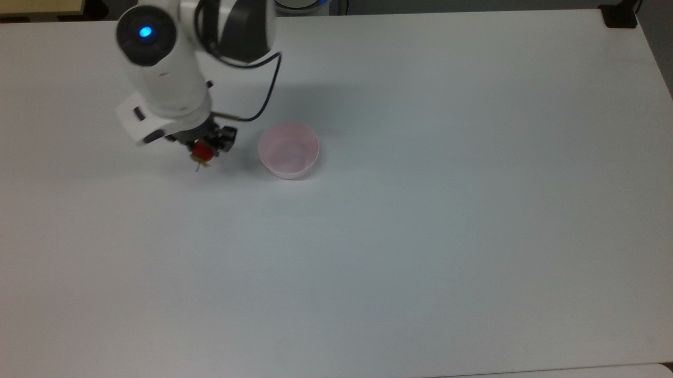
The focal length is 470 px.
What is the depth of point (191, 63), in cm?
56.2
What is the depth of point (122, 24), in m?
0.522
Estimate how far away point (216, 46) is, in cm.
60.6
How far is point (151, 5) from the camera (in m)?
0.528
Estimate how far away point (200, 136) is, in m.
0.726
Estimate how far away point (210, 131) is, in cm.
73.8
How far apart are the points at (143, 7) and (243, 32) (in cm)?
11.7
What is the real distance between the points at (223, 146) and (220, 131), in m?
0.036
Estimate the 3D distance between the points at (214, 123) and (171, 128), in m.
0.100
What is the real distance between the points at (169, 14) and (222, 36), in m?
0.078
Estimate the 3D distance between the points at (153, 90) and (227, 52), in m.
0.110
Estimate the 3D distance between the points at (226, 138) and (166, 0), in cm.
26.2
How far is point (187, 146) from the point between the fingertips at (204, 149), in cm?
3.7
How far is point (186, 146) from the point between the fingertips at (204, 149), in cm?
4.0
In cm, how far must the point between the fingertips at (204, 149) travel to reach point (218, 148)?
5.3
